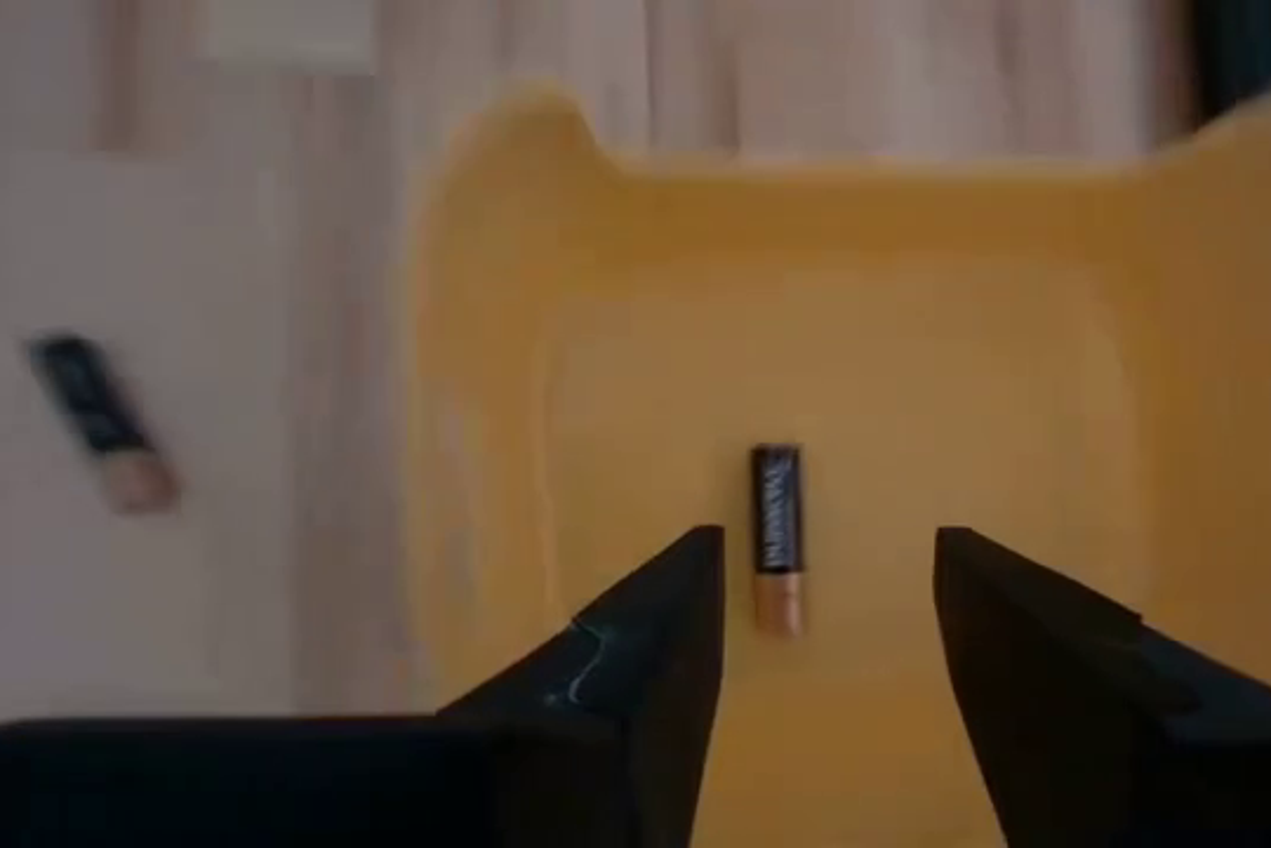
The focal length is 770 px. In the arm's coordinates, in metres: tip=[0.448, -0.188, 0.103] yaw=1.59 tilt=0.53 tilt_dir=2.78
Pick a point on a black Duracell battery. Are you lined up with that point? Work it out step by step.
Black Duracell battery: at (775, 458)
Spot straight below the gripper: (709, 544)
Offset right in the picture ~ 0.017 m
Offset up in the picture ~ 0.024 m
Picture right, in the arm's axes = (cos(yaw), sin(yaw)) = (cos(1.59), sin(1.59)) = (-0.019, 1.000)
Picture up, in the arm's axes = (-sin(yaw), cos(yaw)) = (-1.000, -0.019)
Move = offset right * picture right + offset up * picture up = 0.017 * (-0.019, 1.000) + 0.024 * (-1.000, -0.019) = (-0.024, 0.017) m
Target = tip + move = (0.448, -0.188) + (-0.024, 0.017) = (0.424, -0.171) m
Length of the move = sqrt((-0.024)**2 + 0.017**2) = 0.029 m
Lined up (within 0.02 m)? 0.029 >= 0.02, so no
